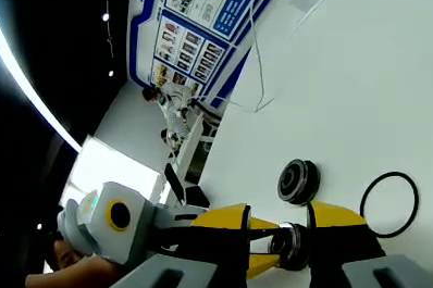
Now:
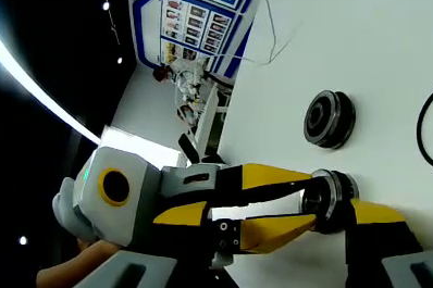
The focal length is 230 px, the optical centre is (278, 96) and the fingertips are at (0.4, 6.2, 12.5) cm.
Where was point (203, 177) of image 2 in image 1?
[192, 217]
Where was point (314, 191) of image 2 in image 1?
[280, 238]
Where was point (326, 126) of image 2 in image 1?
[295, 188]
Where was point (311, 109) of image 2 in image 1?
[285, 173]
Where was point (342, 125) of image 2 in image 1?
[307, 189]
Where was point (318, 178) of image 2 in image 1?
[284, 228]
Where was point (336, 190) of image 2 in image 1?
[296, 239]
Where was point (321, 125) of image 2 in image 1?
[291, 187]
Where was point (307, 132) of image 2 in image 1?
[280, 190]
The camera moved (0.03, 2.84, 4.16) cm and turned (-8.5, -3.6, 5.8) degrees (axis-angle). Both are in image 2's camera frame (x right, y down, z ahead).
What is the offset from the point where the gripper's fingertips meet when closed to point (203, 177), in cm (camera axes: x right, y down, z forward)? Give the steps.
Match in image 1: (192, 217)
Lens distortion: too large to triangulate
Depth ≈ 16.4 cm
Right of the camera ≈ -5.8 cm
Down from the camera ≈ 6.3 cm
Offset = (right, down, depth) - fingertips = (-5.8, 6.3, 16.4) - (0.4, 6.2, 12.5) = (-6.2, 0.1, 3.9) cm
If I closed now, would that point be between the fingertips? no
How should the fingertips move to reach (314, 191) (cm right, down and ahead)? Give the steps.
Match in image 1: (280, 238)
Lens distortion: too large to triangulate
Depth ≈ 13.4 cm
Right of the camera ≈ 2.3 cm
Down from the camera ≈ 6.0 cm
Offset = (right, down, depth) - fingertips = (2.3, 6.0, 13.4) - (0.4, 6.2, 12.5) = (1.9, -0.2, 0.9) cm
If I closed now, would that point be between the fingertips? maybe
